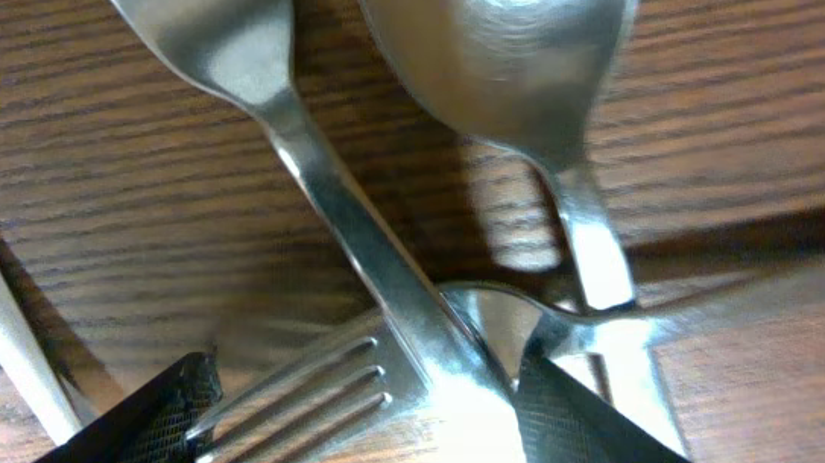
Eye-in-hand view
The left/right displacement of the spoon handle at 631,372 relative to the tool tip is 0.06 m right.
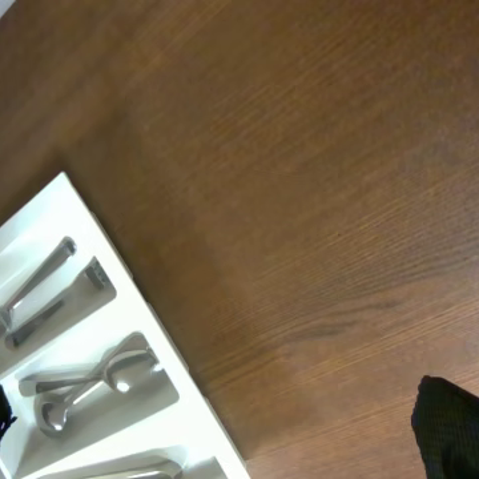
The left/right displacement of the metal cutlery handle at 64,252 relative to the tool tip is 0.14 m left.
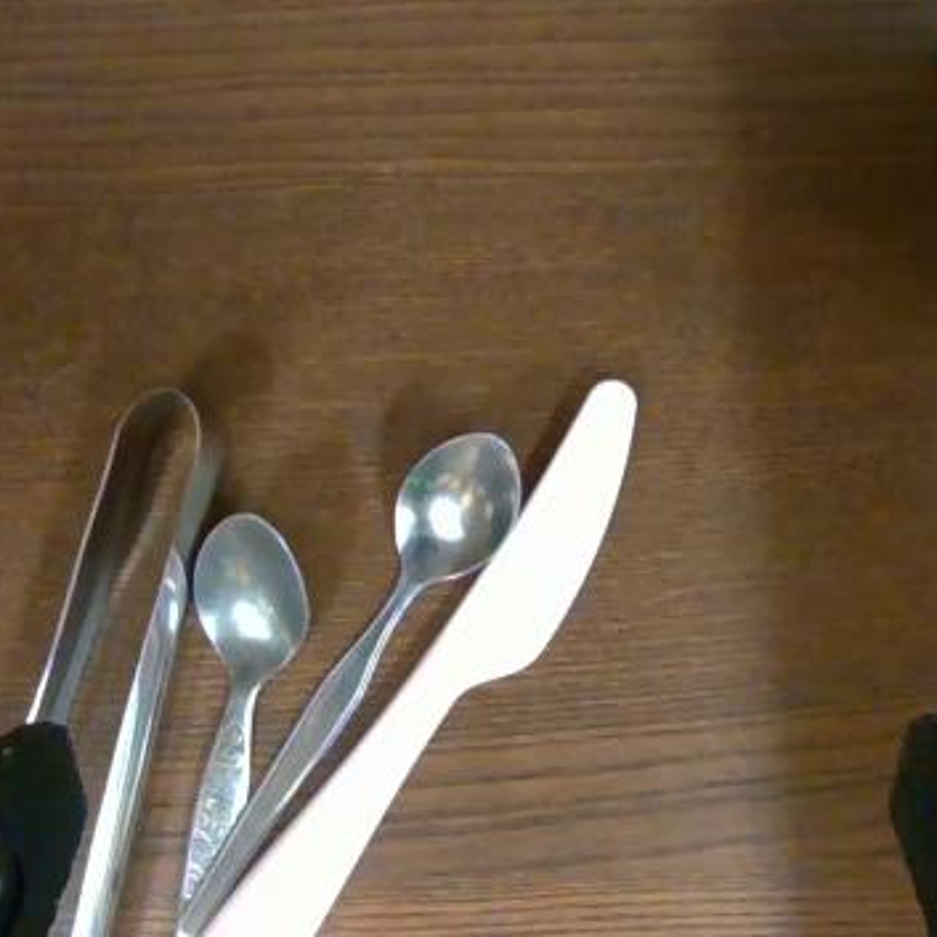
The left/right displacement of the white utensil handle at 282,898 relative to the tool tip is 0.05 m left.
